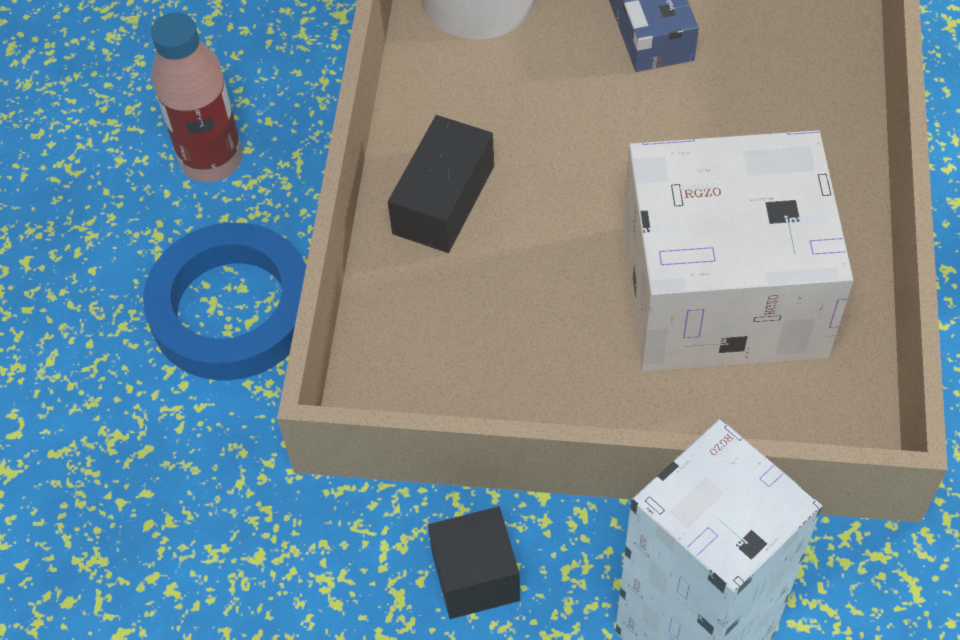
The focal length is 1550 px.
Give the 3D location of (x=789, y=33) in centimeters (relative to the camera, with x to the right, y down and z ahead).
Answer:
(23.6, -21.9, 118.3)

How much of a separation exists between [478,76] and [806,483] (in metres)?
0.415

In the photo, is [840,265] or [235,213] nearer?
[840,265]

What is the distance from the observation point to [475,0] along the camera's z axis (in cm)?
115.3

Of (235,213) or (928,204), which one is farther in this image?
(235,213)

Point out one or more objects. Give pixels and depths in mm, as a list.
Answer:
- box (713, 545): 763 mm
- bottle (194, 100): 1053 mm

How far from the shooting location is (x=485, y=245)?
1090mm

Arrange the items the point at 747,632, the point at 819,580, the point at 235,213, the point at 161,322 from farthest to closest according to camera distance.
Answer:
the point at 235,213 → the point at 161,322 → the point at 819,580 → the point at 747,632

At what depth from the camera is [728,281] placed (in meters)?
0.953

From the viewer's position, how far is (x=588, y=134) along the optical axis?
3.734 ft

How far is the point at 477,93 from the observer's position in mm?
1162

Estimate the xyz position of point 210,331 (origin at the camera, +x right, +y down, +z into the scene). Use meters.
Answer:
(-0.185, 0.008, 1.063)

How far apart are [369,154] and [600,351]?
0.771ft

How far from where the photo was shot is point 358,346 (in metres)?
1.050

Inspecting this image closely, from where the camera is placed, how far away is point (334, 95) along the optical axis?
1169mm

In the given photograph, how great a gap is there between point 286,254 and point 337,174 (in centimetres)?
7.1

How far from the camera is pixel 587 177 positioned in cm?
111.8

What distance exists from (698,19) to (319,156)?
31.2 centimetres
